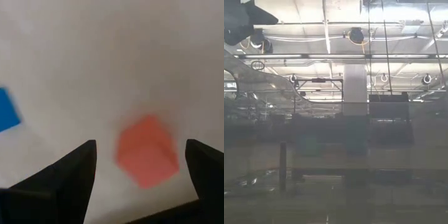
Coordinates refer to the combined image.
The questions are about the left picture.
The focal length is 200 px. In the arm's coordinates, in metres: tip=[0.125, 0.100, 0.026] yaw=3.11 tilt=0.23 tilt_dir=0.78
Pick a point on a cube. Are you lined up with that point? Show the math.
Cube: pixel (146, 150)
Spot straight below the gripper: (143, 117)
Error right in the picture ~ 0.003 m
Error up in the picture ~ -0.007 m
Picture right, in the arm's axes = (cos(yaw), sin(yaw)) = (cos(3.11), sin(3.11)) = (-1.000, 0.032)
Picture up, in the arm's axes = (-sin(yaw), cos(yaw)) = (-0.032, -1.000)
Move = error right * picture right + error up * picture up = 0.003 * (-1.000, 0.032) + (-0.007) * (-0.032, -1.000) = (-0.003, 0.007) m
New position = tip + move = (0.125, 0.100) + (-0.003, 0.007) = (0.122, 0.107) m
Length of the move = sqrt((-0.003)**2 + 0.007**2) = 0.008 m
Lined up (within 0.02 m)? 0.008 < 0.02, so yes
